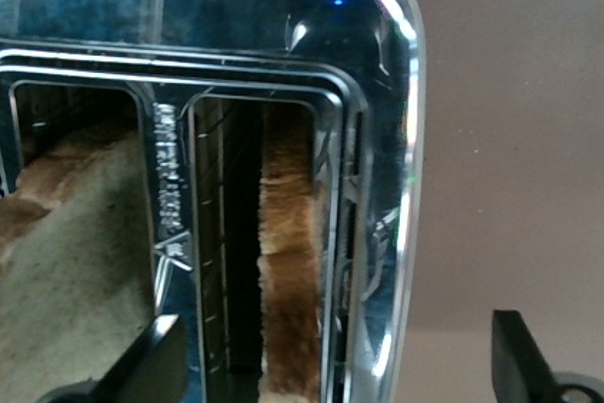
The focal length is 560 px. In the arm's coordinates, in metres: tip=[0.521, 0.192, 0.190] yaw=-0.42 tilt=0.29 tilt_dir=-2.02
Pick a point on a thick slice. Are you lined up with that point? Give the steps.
Thick slice: at (44, 270)
Spot straight below the gripper: (344, 288)
Offset right in the image ~ -0.082 m
Offset up in the image ~ 0.024 m
Image right, in the arm's axes = (cos(yaw), sin(yaw)) = (cos(-0.42), sin(-0.42)) = (0.913, -0.408)
Image up, in the arm's axes = (-sin(yaw), cos(yaw)) = (0.408, 0.913)
Move = offset right * image right + offset up * image up = -0.082 * (0.913, -0.408) + 0.024 * (0.408, 0.913) = (-0.065, 0.055) m
Goal = tip + move = (0.521, 0.192) + (-0.065, 0.055) = (0.456, 0.247) m
Length of the move = sqrt((-0.065)**2 + 0.055**2) = 0.085 m
Lined up (within 0.02 m)? 0.085 >= 0.02, so no
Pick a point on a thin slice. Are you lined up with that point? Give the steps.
Thin slice: at (289, 286)
Spot straight below the gripper: (344, 288)
Offset right in the image ~ -0.013 m
Offset up in the image ~ 0.020 m
Image right, in the arm's axes = (cos(yaw), sin(yaw)) = (cos(-0.42), sin(-0.42)) = (0.913, -0.408)
Image up, in the arm's axes = (-sin(yaw), cos(yaw)) = (0.408, 0.913)
Move = offset right * image right + offset up * image up = -0.013 * (0.913, -0.408) + 0.020 * (0.408, 0.913) = (-0.004, 0.024) m
Goal = tip + move = (0.521, 0.192) + (-0.004, 0.024) = (0.517, 0.216) m
Length of the move = sqrt((-0.004)**2 + 0.024**2) = 0.024 m
Lined up (within 0.02 m)? 0.024 >= 0.02, so no
